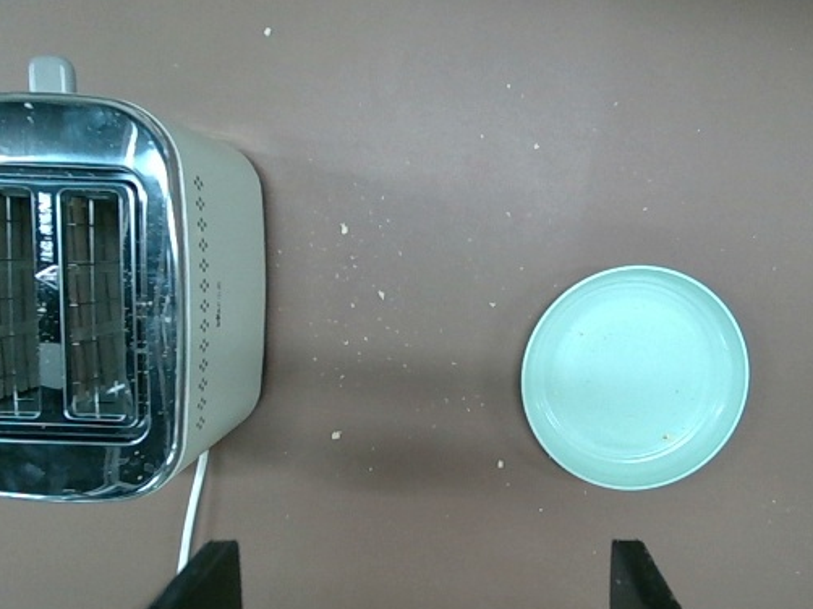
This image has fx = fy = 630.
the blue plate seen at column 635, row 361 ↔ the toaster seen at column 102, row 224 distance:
42.7cm
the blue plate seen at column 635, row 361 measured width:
19.9cm
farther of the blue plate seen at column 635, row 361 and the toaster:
the blue plate
